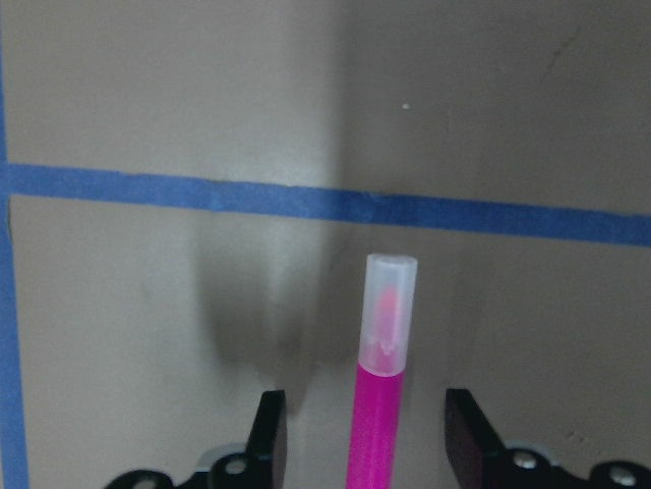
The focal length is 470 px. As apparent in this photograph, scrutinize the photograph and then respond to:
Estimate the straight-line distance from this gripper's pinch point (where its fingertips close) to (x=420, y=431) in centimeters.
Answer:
2.2

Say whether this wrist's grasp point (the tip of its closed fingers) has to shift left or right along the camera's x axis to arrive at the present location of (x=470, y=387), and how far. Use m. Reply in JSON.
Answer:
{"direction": "right", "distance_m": 0.036}

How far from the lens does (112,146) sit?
14.9 centimetres

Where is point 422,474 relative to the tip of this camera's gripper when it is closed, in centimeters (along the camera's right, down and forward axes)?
(2.1, 2.4, 0.9)

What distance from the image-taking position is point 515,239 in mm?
150

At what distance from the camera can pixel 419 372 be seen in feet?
0.53

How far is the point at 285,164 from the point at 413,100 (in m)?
0.04

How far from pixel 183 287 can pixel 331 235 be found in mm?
53

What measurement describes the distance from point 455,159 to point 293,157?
1.97 inches

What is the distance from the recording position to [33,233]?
0.16 m

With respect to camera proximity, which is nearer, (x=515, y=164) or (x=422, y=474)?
(x=515, y=164)

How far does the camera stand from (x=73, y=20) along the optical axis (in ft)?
0.46

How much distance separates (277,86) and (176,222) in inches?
2.13

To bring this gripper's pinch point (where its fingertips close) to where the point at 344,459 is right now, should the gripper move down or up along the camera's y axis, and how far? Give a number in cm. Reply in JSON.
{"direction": "down", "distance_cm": 1.9}

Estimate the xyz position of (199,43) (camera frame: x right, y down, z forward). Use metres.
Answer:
(-0.039, -0.061, 0.142)

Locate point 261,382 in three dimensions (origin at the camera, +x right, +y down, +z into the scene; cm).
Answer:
(-2.3, 4.7, 16.4)

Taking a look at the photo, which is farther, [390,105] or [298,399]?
[298,399]

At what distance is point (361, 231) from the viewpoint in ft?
0.50

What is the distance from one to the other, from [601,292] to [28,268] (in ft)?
0.62

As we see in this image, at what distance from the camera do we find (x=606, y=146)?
14.3 centimetres

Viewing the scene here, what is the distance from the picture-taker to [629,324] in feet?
0.51

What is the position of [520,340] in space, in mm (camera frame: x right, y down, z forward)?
(64, 31, 157)

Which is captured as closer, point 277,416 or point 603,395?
point 277,416

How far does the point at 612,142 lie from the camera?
0.468ft

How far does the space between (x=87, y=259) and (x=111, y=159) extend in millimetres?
35
